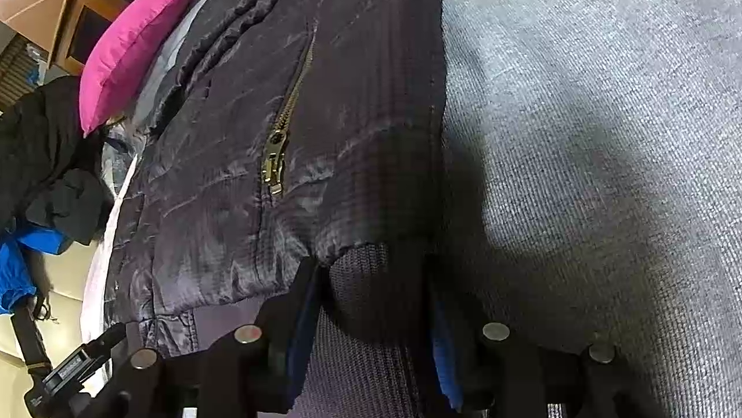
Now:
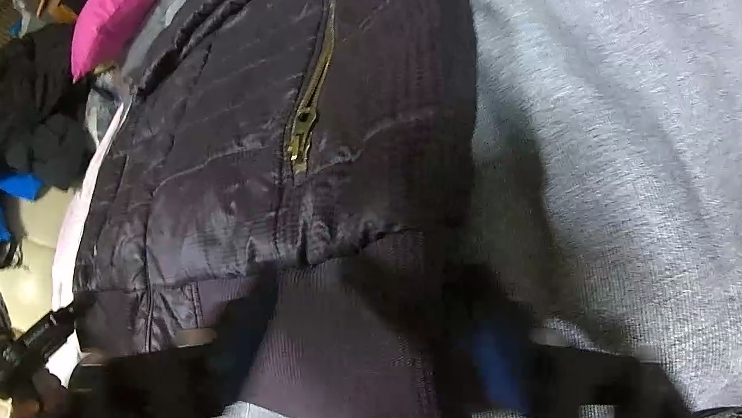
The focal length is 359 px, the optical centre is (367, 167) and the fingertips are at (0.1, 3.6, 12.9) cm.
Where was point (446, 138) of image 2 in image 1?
[408, 147]
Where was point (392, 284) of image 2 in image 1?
[360, 300]
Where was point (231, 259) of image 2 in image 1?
[220, 285]
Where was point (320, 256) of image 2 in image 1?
[295, 276]
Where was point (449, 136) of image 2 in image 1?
[410, 145]
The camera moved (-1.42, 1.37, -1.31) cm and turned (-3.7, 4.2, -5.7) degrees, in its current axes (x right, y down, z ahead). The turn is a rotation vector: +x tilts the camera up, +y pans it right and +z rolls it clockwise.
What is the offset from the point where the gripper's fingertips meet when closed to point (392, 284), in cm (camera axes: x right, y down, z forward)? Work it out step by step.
In image 1: (360, 300)
Lens distortion: too large to triangulate
Depth: about 9.7 cm
Right of the camera = (x - centre x) * depth / focal length = (392 - 367) * 9.7 / 359 = 0.7 cm
Down from the camera = (y - centre y) * depth / focal length = (284 - 167) * 9.7 / 359 = 3.2 cm
Offset = (right, down, depth) - fingertips = (0.7, 3.2, 9.7) - (0.1, 3.6, 12.9) = (0.6, -0.4, -3.2) cm
Between the fingers? maybe
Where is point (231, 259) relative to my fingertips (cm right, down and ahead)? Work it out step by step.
In image 1: (220, 285)
Lens distortion: too large to triangulate
Depth: about 13.6 cm
Right of the camera: about -5.6 cm
Down from the camera: about 3.7 cm
Offset = (right, down, depth) - fingertips = (-5.6, 3.7, 13.6) - (0.1, 3.6, 12.9) = (-5.7, 0.1, 0.7) cm
Between the fingers? no
